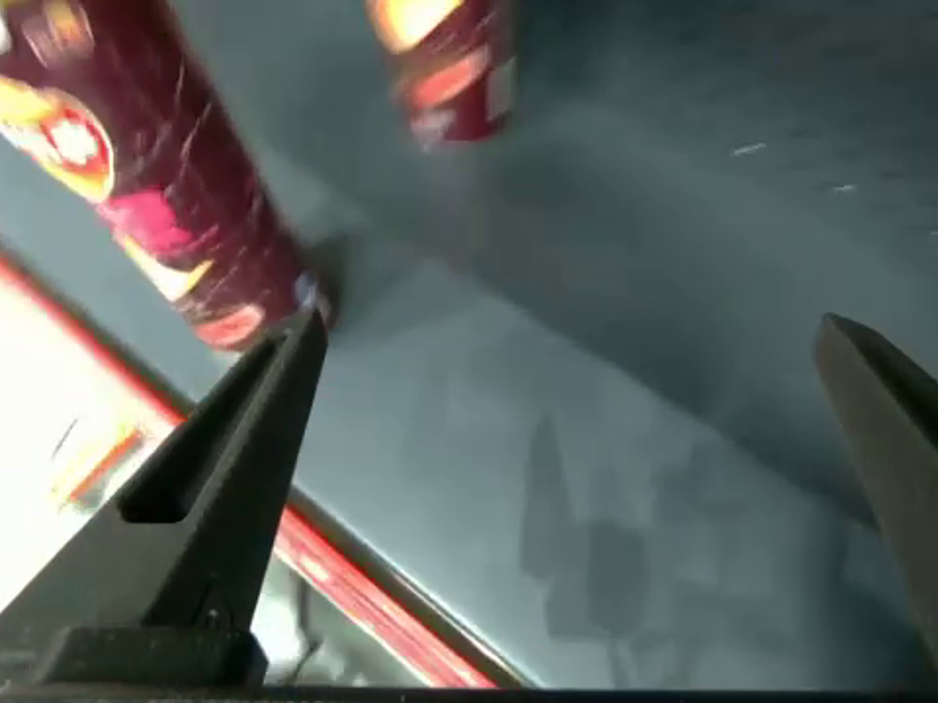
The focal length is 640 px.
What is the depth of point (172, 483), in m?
0.084
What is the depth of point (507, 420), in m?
0.319
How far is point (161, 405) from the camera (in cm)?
32.0
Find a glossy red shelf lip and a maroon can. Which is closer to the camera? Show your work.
Glossy red shelf lip: at (333, 575), depth: about 29.3 cm
Maroon can: at (77, 77), depth: about 16.2 cm
Depths: 16.2 < 29.3
Answer: maroon can
